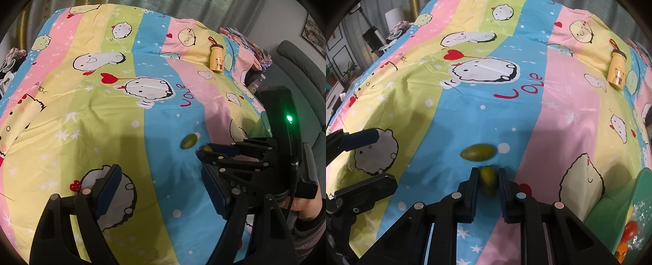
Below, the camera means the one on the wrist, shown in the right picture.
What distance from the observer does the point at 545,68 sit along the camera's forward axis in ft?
0.652

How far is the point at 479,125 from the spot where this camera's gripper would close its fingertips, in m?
0.055

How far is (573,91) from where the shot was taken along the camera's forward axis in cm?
17.6

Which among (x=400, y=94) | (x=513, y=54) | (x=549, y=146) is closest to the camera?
(x=549, y=146)

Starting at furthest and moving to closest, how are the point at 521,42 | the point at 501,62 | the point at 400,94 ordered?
the point at 521,42, the point at 501,62, the point at 400,94

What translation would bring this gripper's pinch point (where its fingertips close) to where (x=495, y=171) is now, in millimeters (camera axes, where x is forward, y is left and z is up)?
(-12, -6, 6)

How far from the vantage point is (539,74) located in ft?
0.597

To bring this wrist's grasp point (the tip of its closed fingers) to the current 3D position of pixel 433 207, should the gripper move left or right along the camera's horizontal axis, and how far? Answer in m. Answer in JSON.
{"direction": "left", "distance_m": 0.036}

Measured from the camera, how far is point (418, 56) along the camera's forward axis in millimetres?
241

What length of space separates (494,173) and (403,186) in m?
0.110

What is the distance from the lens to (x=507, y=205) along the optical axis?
7.3 cm

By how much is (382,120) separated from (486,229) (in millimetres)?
198

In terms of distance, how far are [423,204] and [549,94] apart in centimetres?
18.7

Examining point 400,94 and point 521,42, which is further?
point 521,42

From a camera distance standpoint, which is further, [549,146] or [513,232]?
[549,146]

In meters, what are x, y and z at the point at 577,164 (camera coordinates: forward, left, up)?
(0.105, -0.093, -0.026)

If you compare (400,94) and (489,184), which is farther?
(400,94)

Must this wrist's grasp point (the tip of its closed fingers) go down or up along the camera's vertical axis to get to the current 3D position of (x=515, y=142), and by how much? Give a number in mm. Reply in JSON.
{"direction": "up", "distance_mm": 34}

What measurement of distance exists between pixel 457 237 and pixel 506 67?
0.801 ft

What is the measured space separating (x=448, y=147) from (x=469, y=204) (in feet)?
0.262

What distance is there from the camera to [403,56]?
0.235 m

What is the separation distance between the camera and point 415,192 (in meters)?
0.116

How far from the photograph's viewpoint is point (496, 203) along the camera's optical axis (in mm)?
113

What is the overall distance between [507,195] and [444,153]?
86mm

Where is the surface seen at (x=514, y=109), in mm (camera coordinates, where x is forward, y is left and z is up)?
(136, -30, 34)

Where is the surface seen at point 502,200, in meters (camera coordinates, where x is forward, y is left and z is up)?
(0.082, -0.011, -0.043)

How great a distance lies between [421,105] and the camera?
0.500 feet
